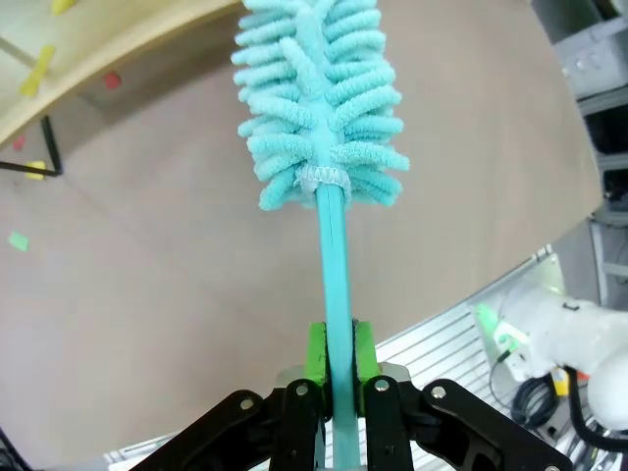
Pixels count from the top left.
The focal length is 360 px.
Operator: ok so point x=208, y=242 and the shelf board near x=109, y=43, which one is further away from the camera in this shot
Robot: Point x=208, y=242
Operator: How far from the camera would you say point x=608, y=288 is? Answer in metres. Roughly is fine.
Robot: 1.62 metres
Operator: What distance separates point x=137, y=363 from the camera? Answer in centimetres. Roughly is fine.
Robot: 43 centimetres
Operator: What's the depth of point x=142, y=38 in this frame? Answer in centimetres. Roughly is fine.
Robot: 25 centimetres
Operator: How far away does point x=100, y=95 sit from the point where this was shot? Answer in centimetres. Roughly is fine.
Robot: 39 centimetres
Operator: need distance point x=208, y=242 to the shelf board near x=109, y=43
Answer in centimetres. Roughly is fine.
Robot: 26 centimetres
